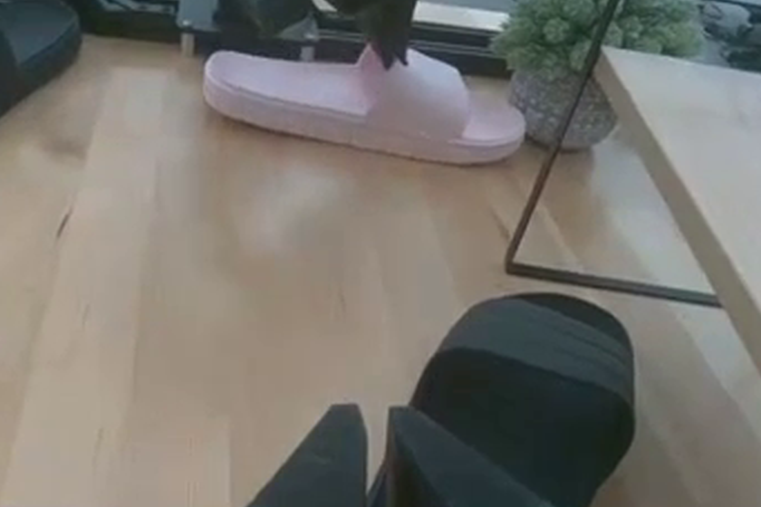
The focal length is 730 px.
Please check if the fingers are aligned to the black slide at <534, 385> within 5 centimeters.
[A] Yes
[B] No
[B]
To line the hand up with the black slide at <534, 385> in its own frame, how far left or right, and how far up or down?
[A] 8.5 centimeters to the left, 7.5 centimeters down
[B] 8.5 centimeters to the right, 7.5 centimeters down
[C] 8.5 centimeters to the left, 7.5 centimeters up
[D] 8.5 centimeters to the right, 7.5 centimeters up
[B]
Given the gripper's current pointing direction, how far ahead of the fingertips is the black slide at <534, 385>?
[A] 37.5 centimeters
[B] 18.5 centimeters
[B]
